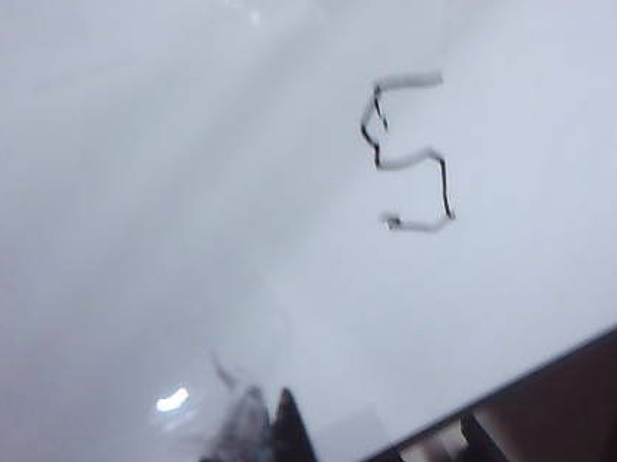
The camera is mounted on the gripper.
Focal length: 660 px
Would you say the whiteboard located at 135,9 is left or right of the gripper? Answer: left
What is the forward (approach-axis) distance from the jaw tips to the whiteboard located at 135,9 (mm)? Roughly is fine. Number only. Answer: 169
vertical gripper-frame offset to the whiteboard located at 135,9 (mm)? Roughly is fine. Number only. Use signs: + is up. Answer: +7
